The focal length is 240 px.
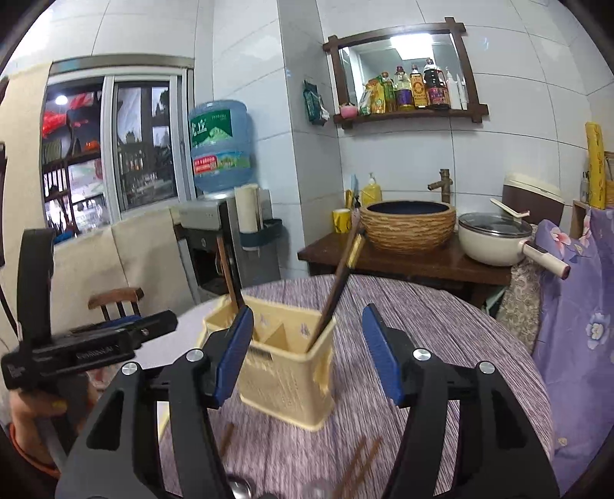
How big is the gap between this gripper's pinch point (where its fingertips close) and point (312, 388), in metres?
0.131

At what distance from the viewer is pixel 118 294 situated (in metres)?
0.648

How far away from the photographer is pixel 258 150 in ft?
3.168

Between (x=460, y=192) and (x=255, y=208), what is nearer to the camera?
(x=255, y=208)

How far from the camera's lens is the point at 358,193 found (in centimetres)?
118.1

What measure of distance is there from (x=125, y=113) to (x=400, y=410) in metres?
1.357

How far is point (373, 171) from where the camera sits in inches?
43.96

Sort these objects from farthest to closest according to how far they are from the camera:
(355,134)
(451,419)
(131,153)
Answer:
(355,134) > (131,153) > (451,419)

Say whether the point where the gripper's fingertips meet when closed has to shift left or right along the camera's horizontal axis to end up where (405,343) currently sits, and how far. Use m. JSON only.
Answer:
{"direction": "right", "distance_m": 0.037}

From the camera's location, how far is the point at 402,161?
3.347ft

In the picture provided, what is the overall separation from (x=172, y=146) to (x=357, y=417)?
3.995 ft

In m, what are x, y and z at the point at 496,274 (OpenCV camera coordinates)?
(0.571, 0.079, 0.540)

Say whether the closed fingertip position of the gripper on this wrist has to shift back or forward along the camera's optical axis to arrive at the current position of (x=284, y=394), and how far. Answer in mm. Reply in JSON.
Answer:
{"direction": "forward", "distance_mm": 98}

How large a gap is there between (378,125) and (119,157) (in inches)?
48.74

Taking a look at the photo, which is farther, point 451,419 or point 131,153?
point 131,153

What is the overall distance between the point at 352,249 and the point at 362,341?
0.818ft

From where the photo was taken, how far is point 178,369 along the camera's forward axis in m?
0.059

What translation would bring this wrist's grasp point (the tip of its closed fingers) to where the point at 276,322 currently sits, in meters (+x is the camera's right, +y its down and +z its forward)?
(-0.039, 0.055, 0.153)

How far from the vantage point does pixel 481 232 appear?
0.552 meters

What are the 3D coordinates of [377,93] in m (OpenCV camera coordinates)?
(0.324, -0.710, 0.883)

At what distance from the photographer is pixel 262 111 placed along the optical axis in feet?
2.912

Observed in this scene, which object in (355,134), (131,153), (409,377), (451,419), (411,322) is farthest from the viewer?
(355,134)

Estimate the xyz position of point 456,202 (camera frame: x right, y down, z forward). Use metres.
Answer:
(0.701, -0.215, 0.932)

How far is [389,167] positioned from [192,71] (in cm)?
115.9

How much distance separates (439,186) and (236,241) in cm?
86.9

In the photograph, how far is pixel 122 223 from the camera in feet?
2.478

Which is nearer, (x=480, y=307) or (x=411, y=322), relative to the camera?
(x=411, y=322)
